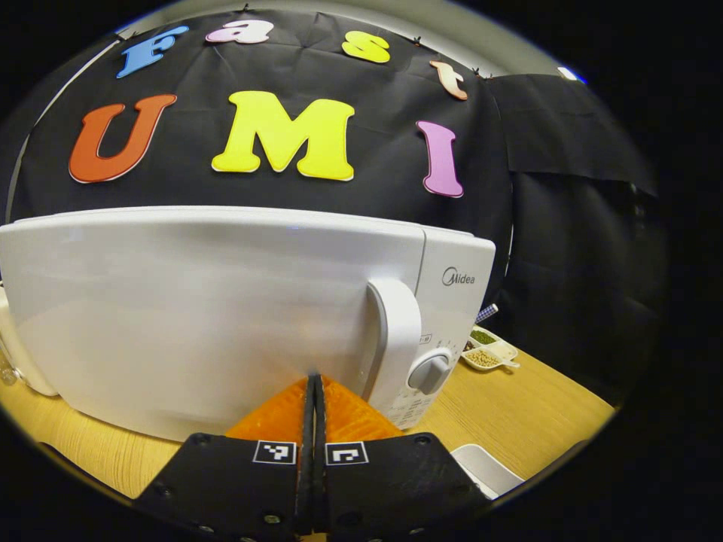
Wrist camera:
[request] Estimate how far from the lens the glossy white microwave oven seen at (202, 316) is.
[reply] 3.7 inches
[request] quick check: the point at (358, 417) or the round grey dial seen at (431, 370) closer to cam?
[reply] The point at (358, 417)
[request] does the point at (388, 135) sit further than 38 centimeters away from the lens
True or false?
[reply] True
